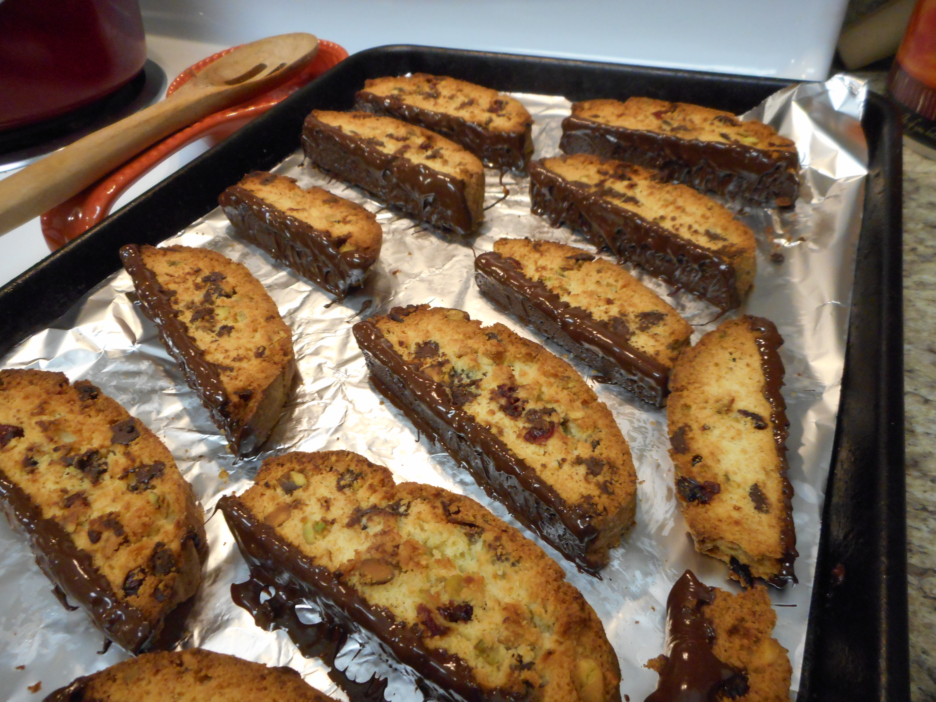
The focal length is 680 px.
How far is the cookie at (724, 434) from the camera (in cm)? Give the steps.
Edges: (722, 323), (744, 586)
Real size ≈ 8.4 cm
Size in the image = sqrt((744 - 722)^2 + (586 - 323)^2) = 264 px
Distance = focal length * real size / size in the image = 680 * 8.4 / 264 = 21.6 cm
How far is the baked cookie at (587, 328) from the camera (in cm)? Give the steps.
Edges: (476, 259), (667, 384)
Real size ≈ 9.1 cm
Size in the image = sqrt((667 - 476)^2 + (384 - 259)^2) = 228 px
Distance = focal length * real size / size in the image = 680 * 9.1 / 228 = 27.1 cm
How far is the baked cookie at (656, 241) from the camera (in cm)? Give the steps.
Edges: (532, 162), (755, 276)
Real size ≈ 11.5 cm
Size in the image = sqrt((755 - 532)^2 + (276 - 162)^2) = 250 px
Distance = focal length * real size / size in the image = 680 * 11.5 / 250 = 31.3 cm
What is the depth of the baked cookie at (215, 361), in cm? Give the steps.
Edges: (127, 245), (253, 451)
Real size ≈ 9.2 cm
Size in the image = sqrt((253 - 127)^2 + (451 - 245)^2) = 241 px
Distance = focal length * real size / size in the image = 680 * 9.2 / 241 = 26.0 cm
